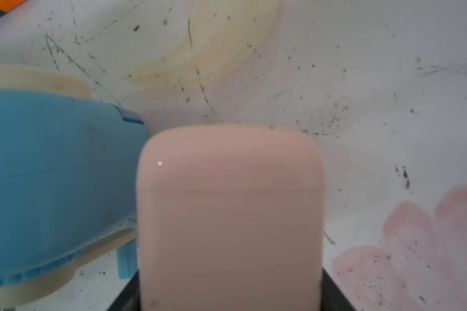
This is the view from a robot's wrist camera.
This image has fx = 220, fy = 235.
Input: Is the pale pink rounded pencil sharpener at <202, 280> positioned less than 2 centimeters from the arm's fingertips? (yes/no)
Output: No.
